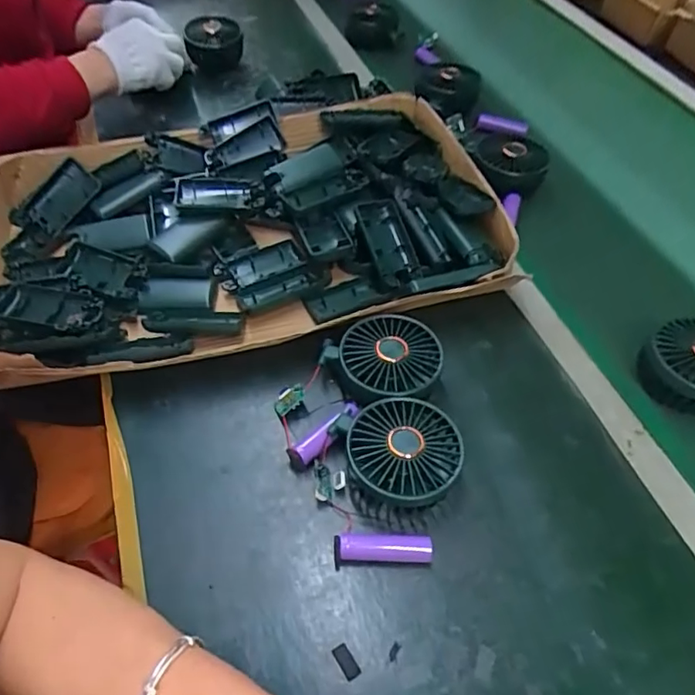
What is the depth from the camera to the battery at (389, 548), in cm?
40.1
